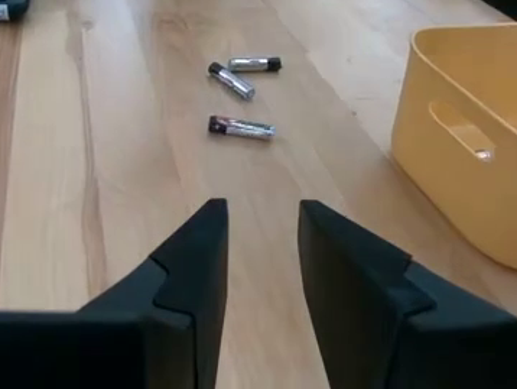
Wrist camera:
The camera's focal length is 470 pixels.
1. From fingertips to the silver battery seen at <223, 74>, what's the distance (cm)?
Something like 25.4 cm.
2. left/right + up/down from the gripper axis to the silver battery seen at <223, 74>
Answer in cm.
It's 0.9 cm left and 2.8 cm down.
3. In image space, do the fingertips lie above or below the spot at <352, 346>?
The fingertips appear above the spot at <352, 346> in the picture.
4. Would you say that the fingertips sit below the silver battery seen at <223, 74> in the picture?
Yes.
